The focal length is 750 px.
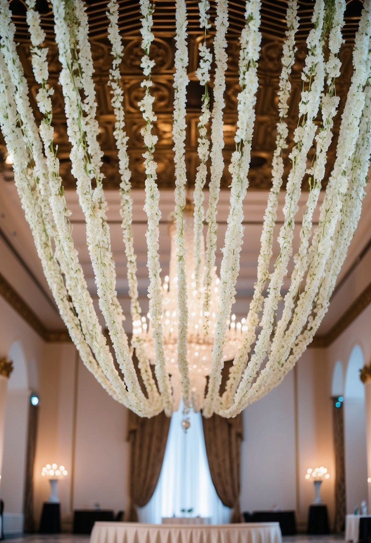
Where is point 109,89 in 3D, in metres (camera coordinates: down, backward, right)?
(-2.06, -8.52, -0.86)

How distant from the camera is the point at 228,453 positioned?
17404mm

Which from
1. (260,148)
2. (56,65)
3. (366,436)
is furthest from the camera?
(366,436)

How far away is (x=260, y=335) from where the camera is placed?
282 inches

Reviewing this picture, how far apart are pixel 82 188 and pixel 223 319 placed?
202 centimetres

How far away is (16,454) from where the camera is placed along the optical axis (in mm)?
16589

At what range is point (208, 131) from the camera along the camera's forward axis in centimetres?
927

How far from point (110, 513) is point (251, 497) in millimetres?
3309

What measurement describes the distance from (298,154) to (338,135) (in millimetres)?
4413

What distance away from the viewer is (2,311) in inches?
548

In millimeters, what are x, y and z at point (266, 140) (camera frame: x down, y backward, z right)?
(-1712, -9759, 1051)

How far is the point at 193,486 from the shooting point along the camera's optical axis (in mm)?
17278

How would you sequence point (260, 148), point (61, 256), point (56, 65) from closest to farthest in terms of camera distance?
1. point (61, 256)
2. point (56, 65)
3. point (260, 148)

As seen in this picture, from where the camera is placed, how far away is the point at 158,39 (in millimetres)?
7474

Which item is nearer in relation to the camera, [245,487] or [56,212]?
[56,212]

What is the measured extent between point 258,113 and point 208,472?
1063 centimetres

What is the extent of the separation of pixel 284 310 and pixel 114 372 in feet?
5.87

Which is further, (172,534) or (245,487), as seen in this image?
(245,487)

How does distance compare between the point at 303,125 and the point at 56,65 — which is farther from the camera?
the point at 56,65

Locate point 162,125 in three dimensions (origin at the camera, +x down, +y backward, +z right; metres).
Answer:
(-1.83, -9.38, -0.29)

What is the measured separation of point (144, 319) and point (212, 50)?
3.99 metres

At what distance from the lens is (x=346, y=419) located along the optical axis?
674 inches

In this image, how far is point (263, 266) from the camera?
6.58 m
